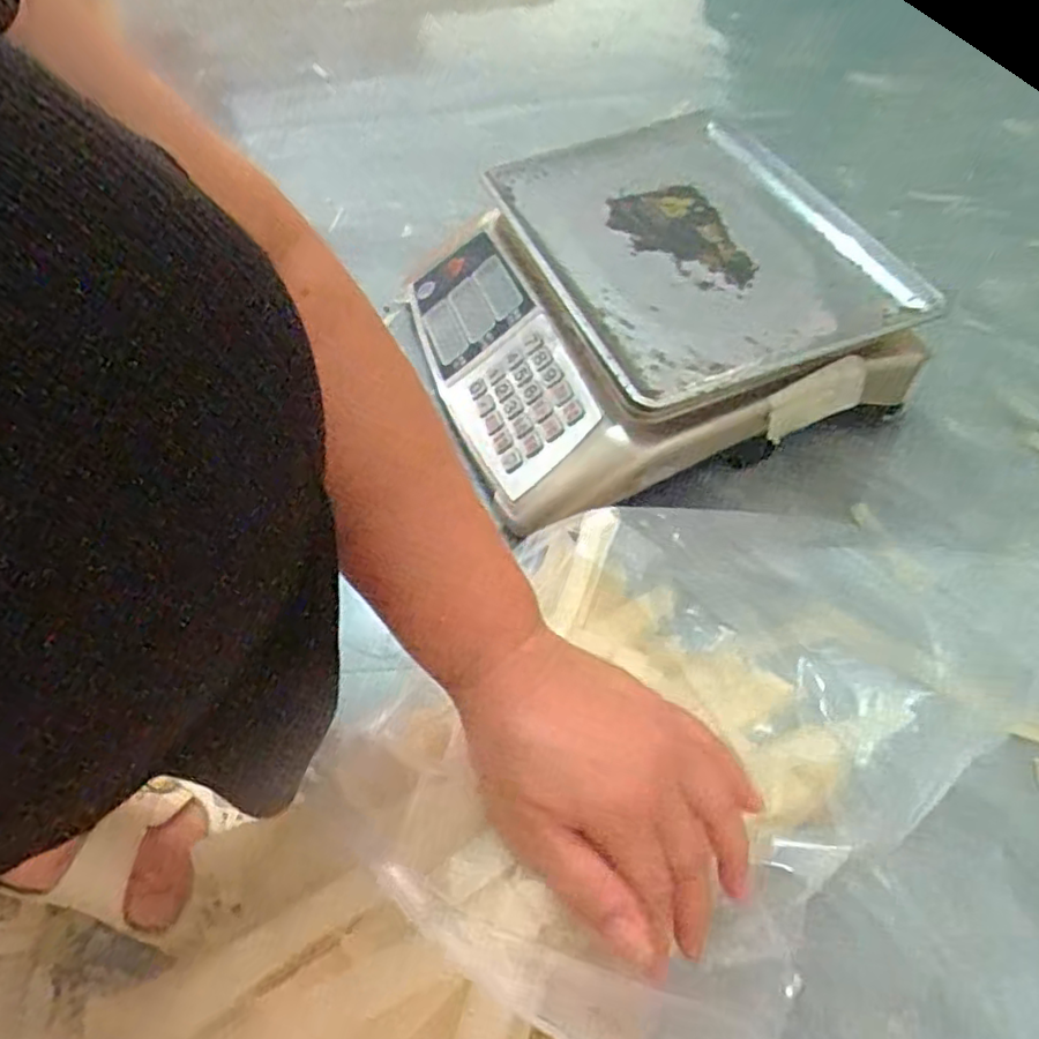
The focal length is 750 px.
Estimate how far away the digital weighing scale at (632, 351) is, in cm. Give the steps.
Opposite edges: (459, 449), (933, 284)
Physical span ~ 43.6 cm
Span in pixels = sqrt((933 - 459)**2 + (449 - 284)**2) = 502 px
Depth = focal length * physical span / span in pixels = 750 * 43.6 / 502 = 65.1 cm
